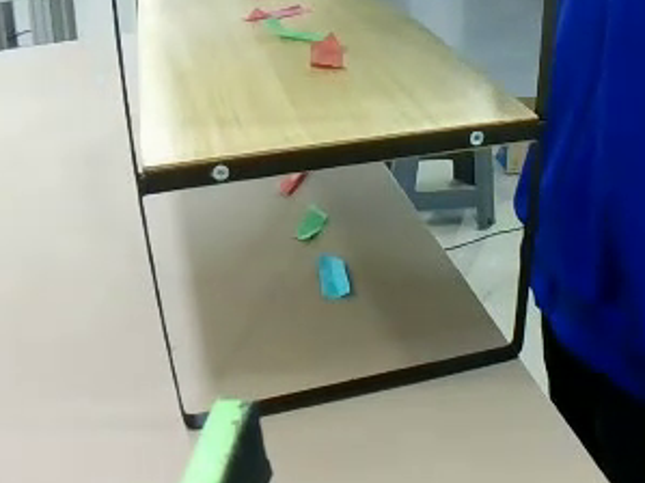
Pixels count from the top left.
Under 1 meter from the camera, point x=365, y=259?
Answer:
Yep
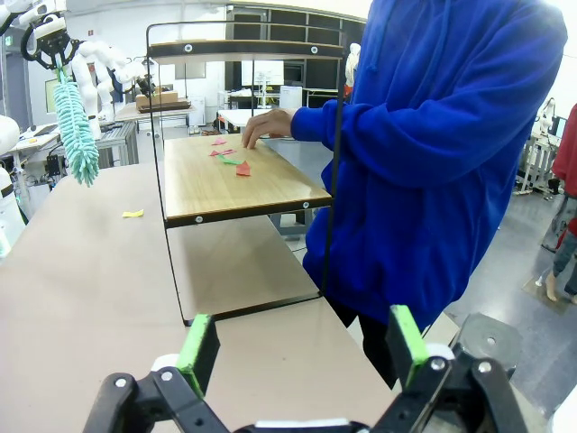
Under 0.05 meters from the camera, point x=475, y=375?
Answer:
Nope
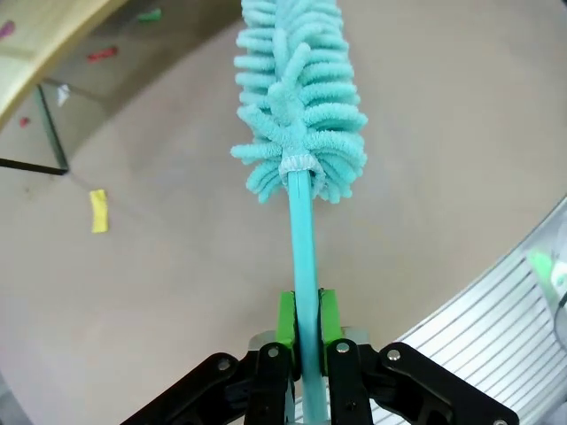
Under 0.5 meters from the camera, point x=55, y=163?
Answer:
Yep
